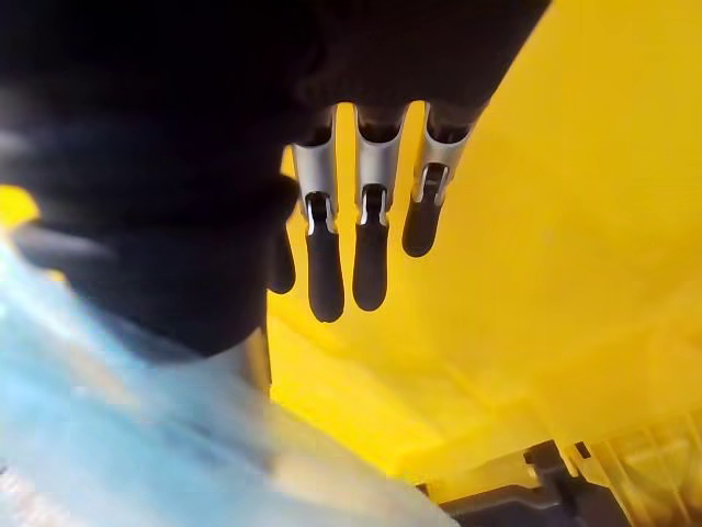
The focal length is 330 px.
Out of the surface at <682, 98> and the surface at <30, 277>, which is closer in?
the surface at <30, 277>
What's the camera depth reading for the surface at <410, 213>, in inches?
5.5 inches
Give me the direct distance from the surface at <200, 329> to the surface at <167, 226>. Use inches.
0.8 inches
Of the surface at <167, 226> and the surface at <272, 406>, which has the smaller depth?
the surface at <167, 226>
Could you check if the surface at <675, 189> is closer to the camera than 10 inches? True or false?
true
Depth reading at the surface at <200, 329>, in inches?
2.4 inches
